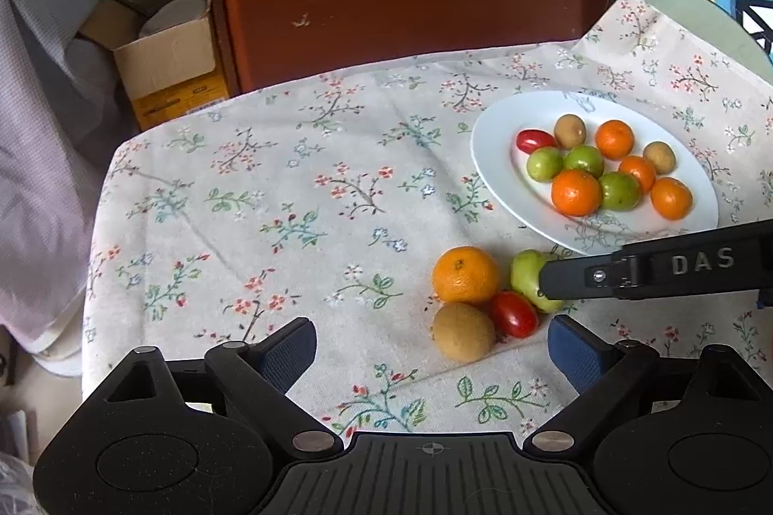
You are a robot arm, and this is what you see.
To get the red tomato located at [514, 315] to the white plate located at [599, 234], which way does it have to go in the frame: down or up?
up
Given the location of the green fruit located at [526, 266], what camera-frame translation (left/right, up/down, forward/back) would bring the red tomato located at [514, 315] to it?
right 0.9 centimetres, up 2.3 centimetres, forward 1.4 centimetres
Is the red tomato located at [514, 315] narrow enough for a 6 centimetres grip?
yep
